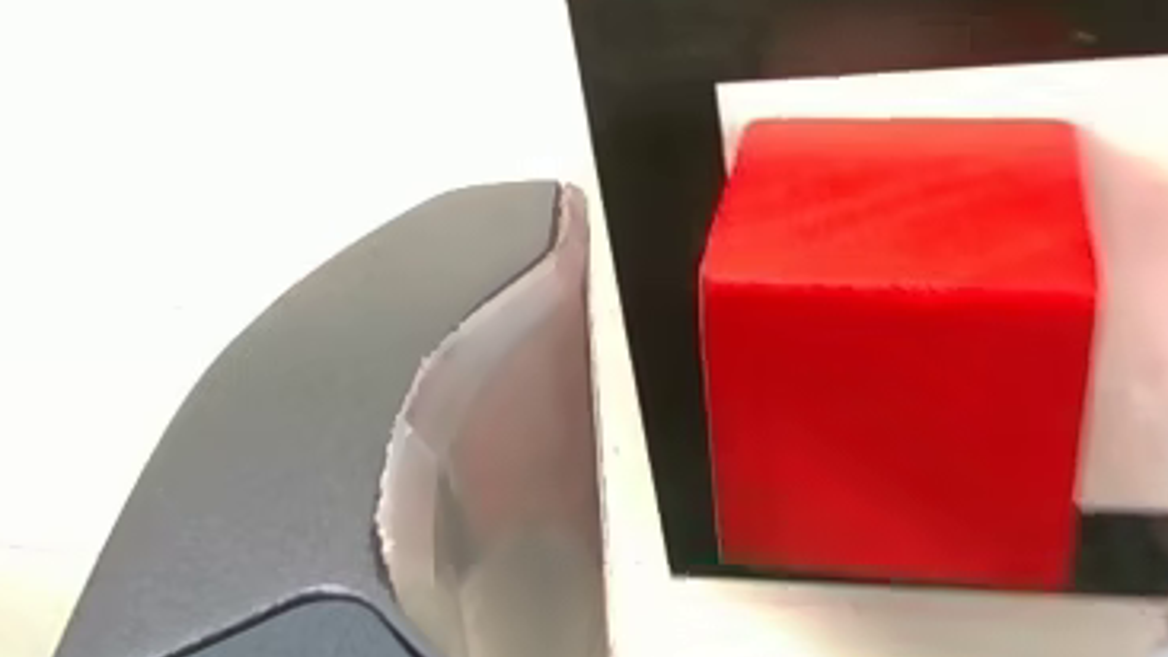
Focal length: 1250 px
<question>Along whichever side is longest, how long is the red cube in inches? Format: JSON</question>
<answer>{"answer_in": 2.2}</answer>
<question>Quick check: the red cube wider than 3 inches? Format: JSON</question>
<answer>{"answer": false}</answer>
